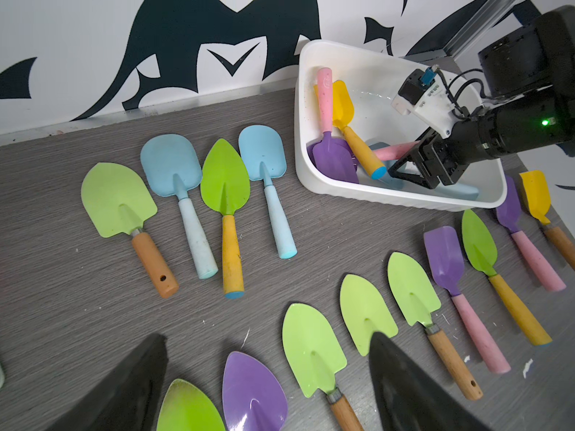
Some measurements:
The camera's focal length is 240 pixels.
- If objects were handed over in order from the top of the image to the bottom, which of the wooden handle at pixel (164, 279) or the blue shovel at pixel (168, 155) would be handed over first?
[1] the blue shovel
[2] the wooden handle
- 1
- If I push the blue shovel from its right side, will it move toward the centre or away from the centre of the photo?
[1] away from the centre
[2] toward the centre
- 1
- With pixel x increasing to the right, is the wooden handle's x-coordinate minus the image centre's x negative or positive?
[1] positive
[2] negative
- 2
- If a horizontal line swept up the image from its bottom edge, which would it touch first, the wooden handle or the blue shovel?
[1] the wooden handle
[2] the blue shovel
- 1
- If the wrist camera were remounted upside down, on which side of the blue shovel would the gripper show up in its photos, left or right?
[1] left
[2] right
- 1
